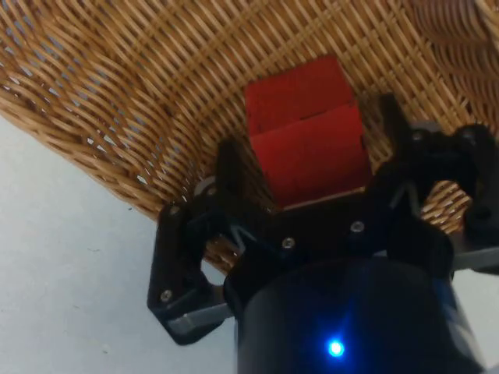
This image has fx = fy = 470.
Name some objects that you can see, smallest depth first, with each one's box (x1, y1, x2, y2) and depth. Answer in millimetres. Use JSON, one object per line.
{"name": "red block", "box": [251, 104, 371, 206], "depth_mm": 221}
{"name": "red block", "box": [245, 56, 353, 136], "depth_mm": 228}
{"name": "brown wicker basket", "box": [0, 0, 499, 231], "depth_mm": 249}

